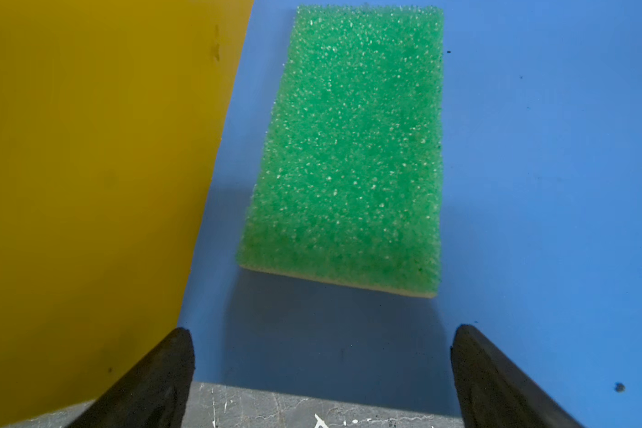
If the camera panned right, would the blue board located at (572, 152)'s distance from the centre of the view grow?
No

Right or left: which direction should I push the blue board located at (572, 152) to widen its gap from the photo's centre line?
Right

